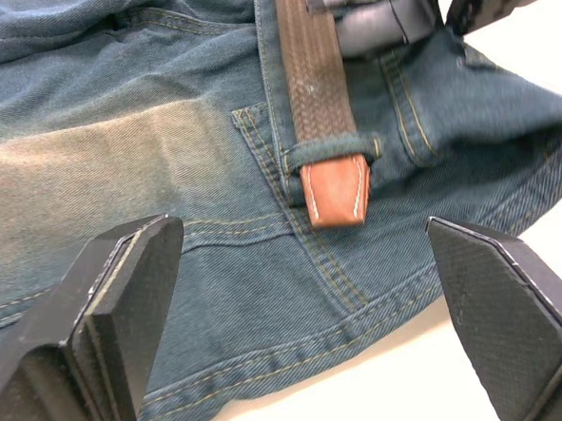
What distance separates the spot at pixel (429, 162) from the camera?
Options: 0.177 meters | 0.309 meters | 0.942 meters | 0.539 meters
0.177 meters
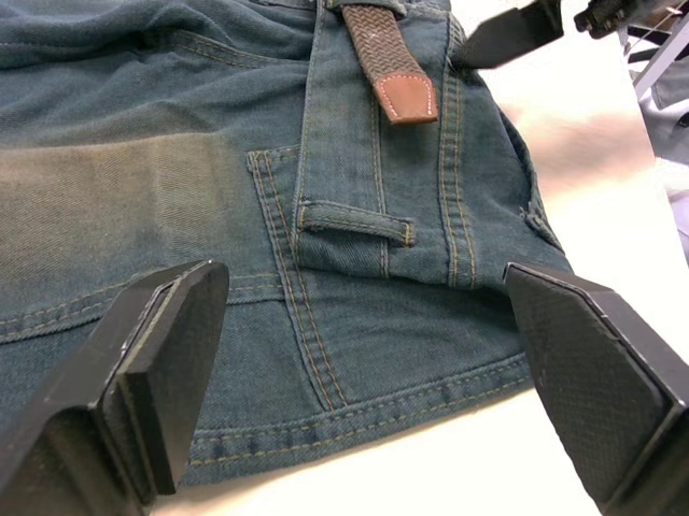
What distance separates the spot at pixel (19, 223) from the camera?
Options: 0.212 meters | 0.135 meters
0.212 meters
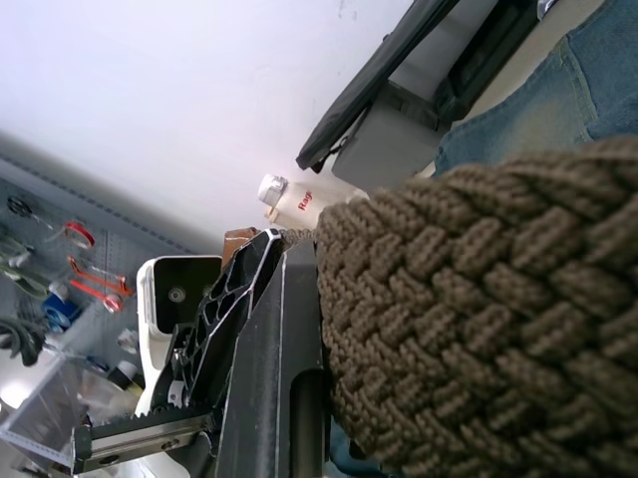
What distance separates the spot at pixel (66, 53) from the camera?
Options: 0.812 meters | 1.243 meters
0.812 meters
